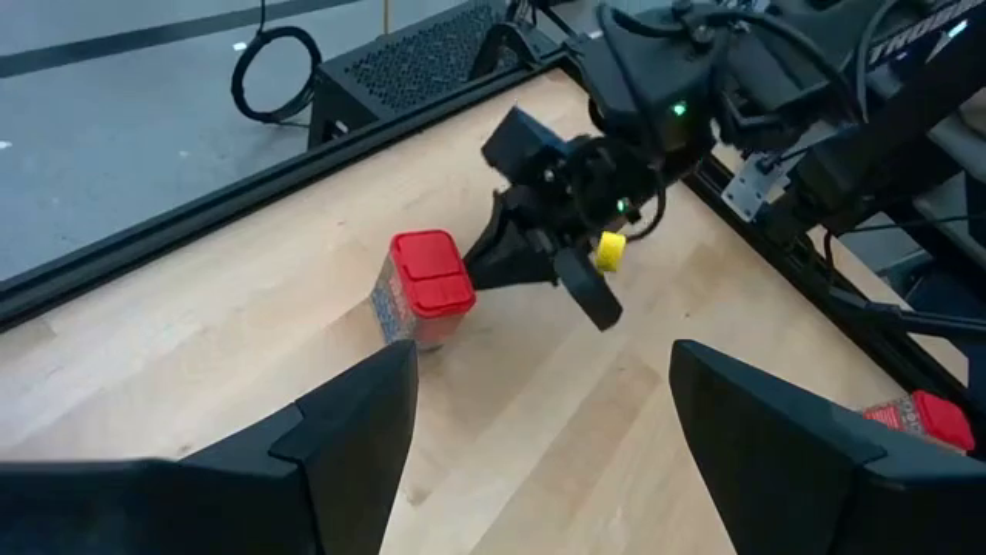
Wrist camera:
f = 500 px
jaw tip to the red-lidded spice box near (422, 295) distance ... 21.7 centimeters
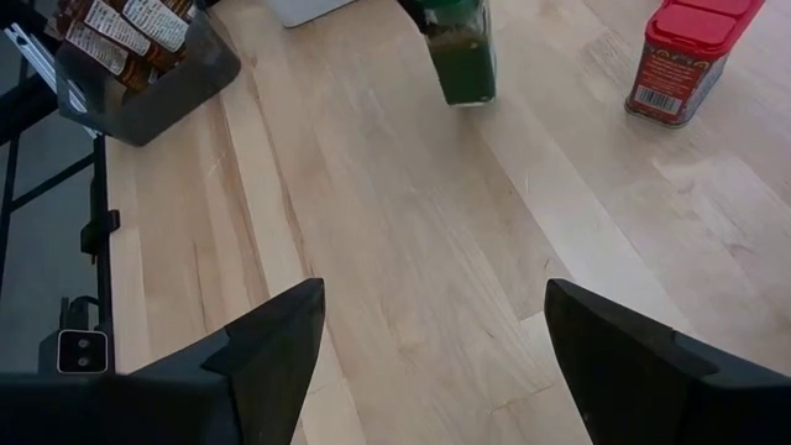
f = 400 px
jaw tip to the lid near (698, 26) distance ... 25.1 centimeters
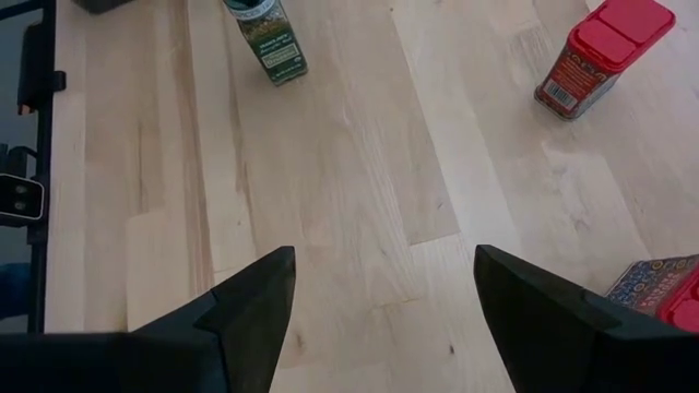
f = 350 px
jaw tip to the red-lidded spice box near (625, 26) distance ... 27.9 centimeters
